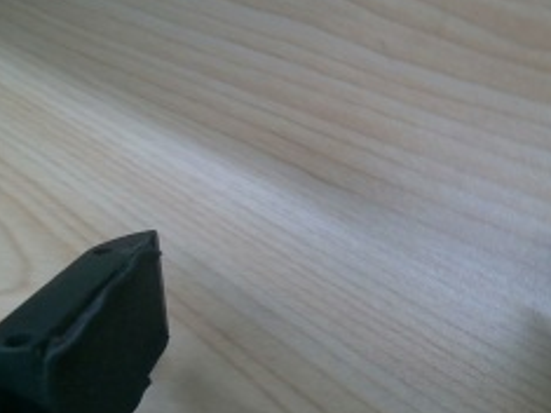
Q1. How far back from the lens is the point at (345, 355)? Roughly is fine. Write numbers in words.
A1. Ten centimetres

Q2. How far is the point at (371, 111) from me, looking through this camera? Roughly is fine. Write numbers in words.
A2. Thirteen centimetres

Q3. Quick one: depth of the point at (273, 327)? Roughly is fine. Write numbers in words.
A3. Eleven centimetres

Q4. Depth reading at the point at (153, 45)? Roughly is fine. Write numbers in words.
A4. Fifteen centimetres

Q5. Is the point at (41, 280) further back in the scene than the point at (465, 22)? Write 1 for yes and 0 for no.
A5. 0

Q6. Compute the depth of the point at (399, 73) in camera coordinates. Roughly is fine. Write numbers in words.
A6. Fourteen centimetres

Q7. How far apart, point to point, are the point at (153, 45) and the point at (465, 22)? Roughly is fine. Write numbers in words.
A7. Nine centimetres

